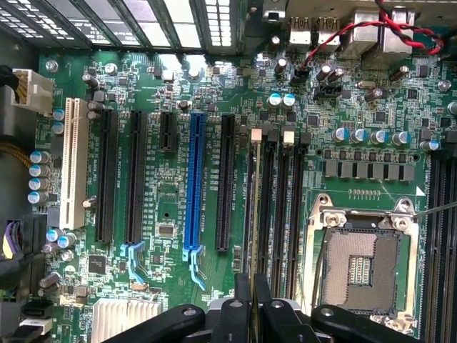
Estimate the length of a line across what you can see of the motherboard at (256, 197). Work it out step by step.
Real size ≈ 27.2 cm
Edges: (29, 196), (428, 198)
Size in pixels = √((428 - 29)² + (198 - 196)²) = 399 px
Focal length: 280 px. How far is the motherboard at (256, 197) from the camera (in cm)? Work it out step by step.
Distance = focal length × real size / size in pixels = 280 × 27.2 / 399 = 19.1 cm
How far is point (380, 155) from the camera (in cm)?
19.2
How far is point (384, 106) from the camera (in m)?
0.19
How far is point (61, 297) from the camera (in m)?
0.20
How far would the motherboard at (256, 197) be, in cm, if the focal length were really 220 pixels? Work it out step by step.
Distance = focal length × real size / size in pixels = 220 × 27.2 / 399 = 15.0 cm
